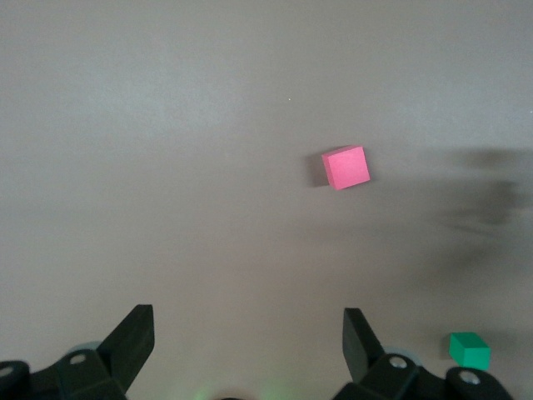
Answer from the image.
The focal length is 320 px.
Aligning the TCP with the red cube requires a shift to the right.
Ignoring sideways offset, the red cube is ahead of the fingertips along the approach axis by 37.9 centimeters.
The gripper-frame vertical offset from the gripper line to the red cube comes out to 8.8 centimeters up.
